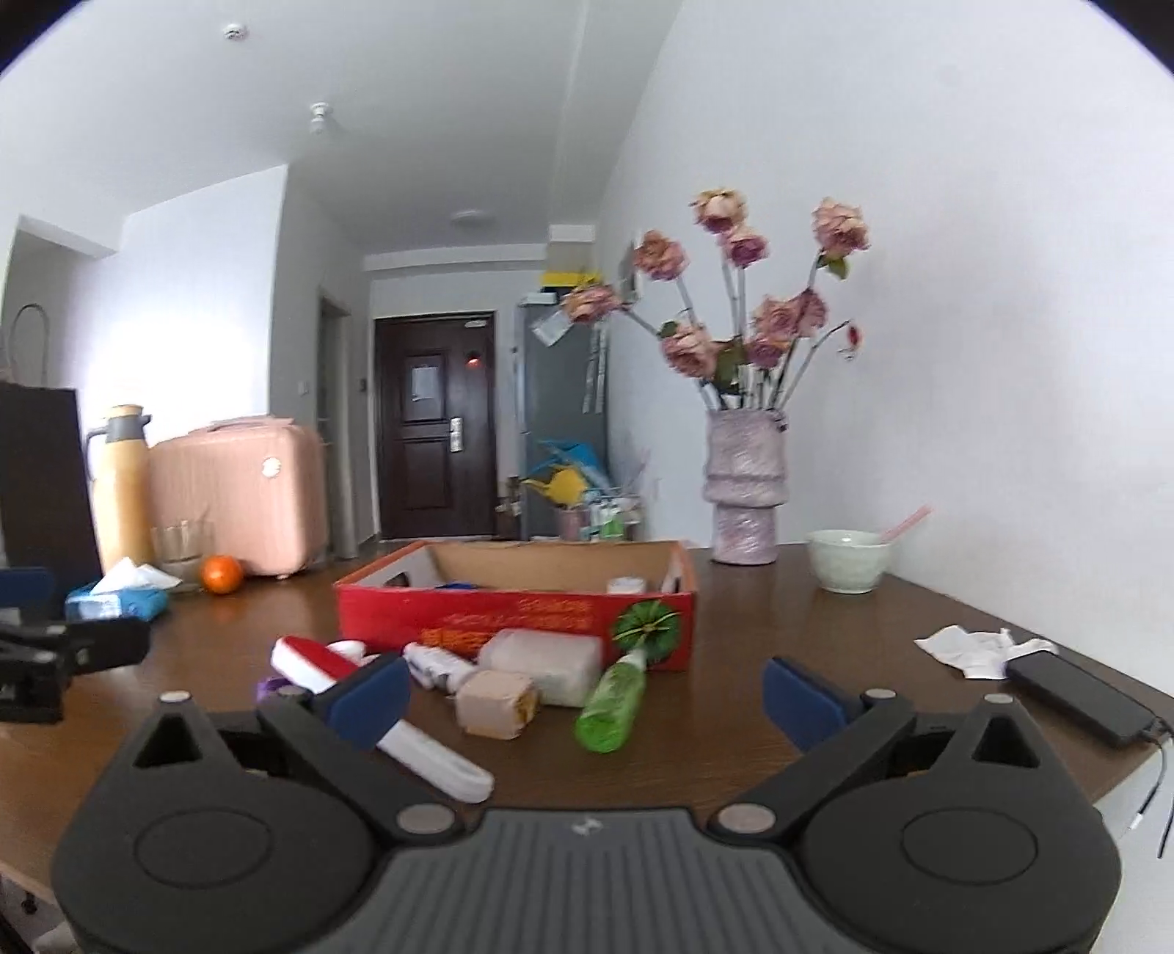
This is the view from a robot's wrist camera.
**Question:** How wide does the beige block measure, in centimeters?
**Answer:** around 5.9 centimeters

**Question:** how far away is the green bottle located at (613,701) from the red cardboard box located at (514,617)
In centimeters, please.
**Answer:** around 14.3 centimeters

**Question:** Out of the beige block and the translucent white bottle located at (547,661), which one is the farther away?
**Answer:** the translucent white bottle

**Question:** Between the green bottle located at (613,701) and the white tube, which is at greater depth?
**Answer:** the white tube

**Question:** What's the distance between the beige block located at (496,703) and the white tube located at (441,665), in centimeters?
**Answer:** around 8.9 centimeters

